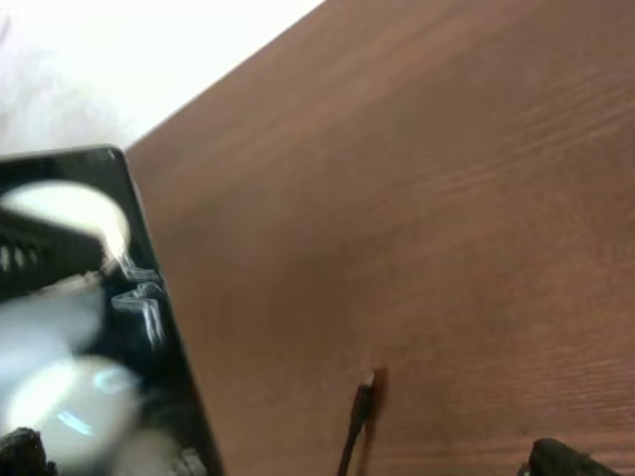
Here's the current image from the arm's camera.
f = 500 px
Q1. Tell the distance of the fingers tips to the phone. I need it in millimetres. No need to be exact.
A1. 105 mm

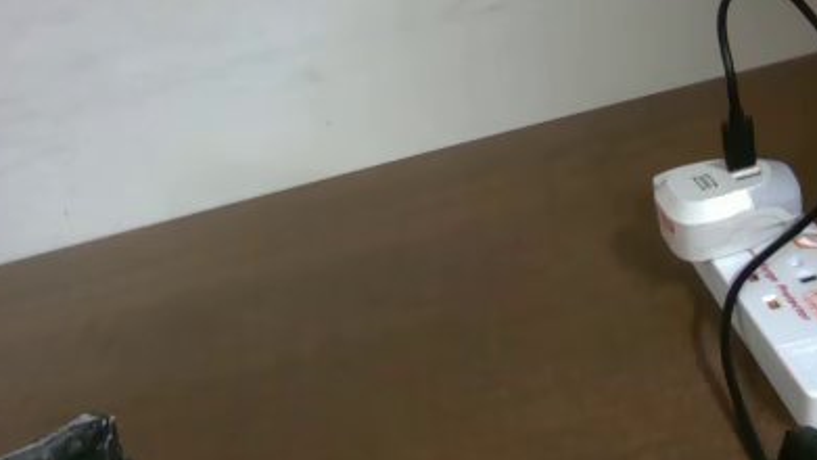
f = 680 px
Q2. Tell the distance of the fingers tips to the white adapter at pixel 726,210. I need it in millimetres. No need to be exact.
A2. 287 mm

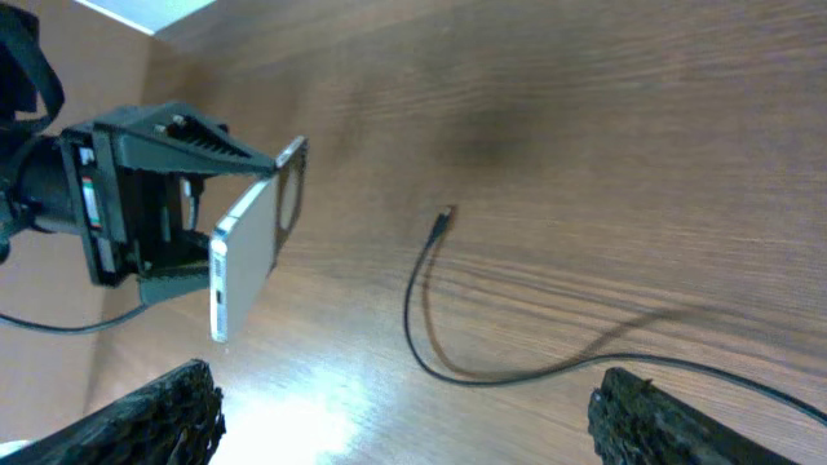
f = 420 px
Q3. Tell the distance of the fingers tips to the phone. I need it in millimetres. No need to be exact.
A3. 161 mm

